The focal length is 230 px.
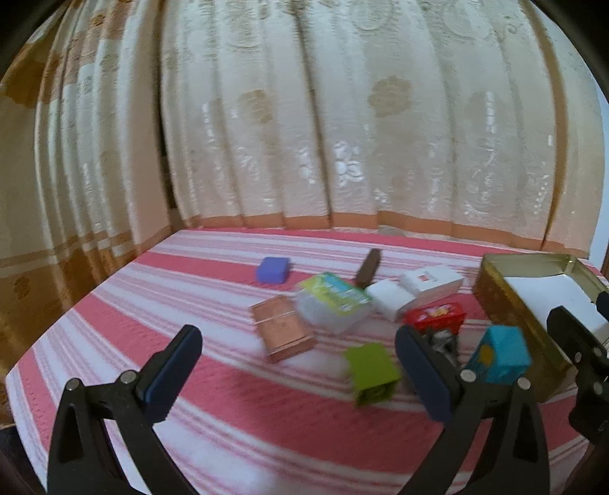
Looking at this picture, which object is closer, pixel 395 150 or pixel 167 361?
pixel 167 361

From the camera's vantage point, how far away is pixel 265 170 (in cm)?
43.1

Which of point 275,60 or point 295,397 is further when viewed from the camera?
point 275,60

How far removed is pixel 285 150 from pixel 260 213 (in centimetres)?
14.9

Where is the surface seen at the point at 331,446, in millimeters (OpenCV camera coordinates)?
(22, 126, 119)

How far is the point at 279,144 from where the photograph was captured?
1.254 ft

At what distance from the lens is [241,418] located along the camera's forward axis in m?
0.143

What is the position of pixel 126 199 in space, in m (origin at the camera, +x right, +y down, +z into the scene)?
(-0.364, -0.129, 0.384)

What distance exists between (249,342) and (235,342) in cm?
1.5

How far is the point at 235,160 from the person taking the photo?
428 millimetres

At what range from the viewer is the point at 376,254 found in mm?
307

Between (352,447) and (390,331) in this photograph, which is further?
(390,331)

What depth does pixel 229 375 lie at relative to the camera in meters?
0.179

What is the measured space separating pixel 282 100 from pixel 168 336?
1.301ft

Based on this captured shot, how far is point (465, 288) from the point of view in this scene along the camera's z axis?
254 mm

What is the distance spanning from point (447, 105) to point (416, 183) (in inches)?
6.37

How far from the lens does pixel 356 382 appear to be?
0.450 ft

